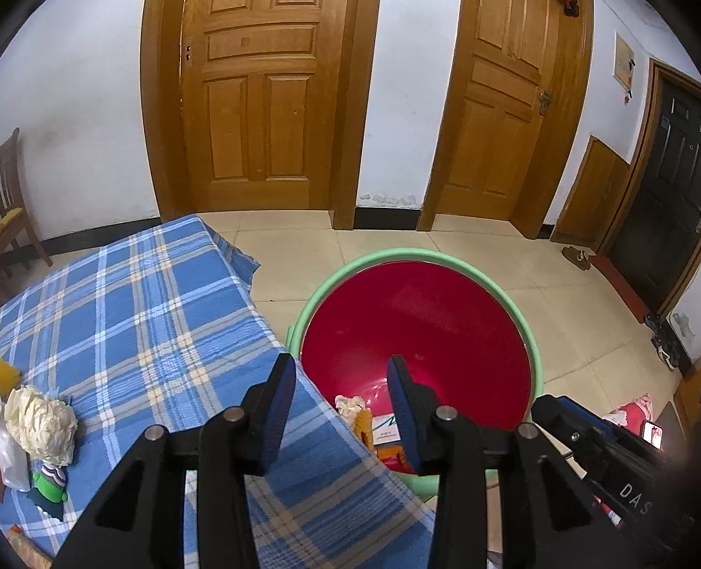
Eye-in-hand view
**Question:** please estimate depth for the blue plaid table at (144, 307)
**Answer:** Its depth is about 20.2 cm.

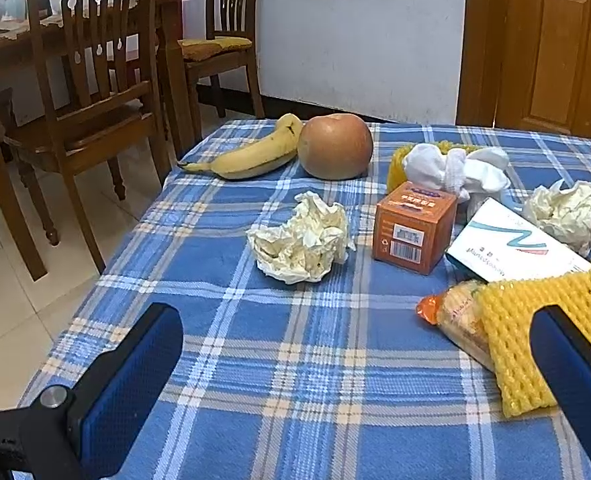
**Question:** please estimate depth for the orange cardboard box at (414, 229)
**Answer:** Its depth is about 25.9 cm.

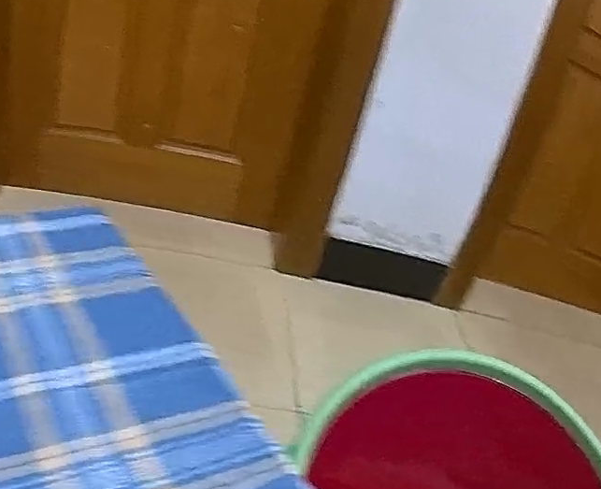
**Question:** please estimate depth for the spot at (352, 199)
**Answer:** Its depth is about 138.4 cm.

